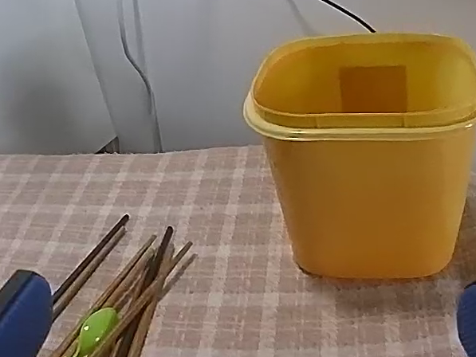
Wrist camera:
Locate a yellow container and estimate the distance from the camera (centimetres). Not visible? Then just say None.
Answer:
367,168, 26 cm
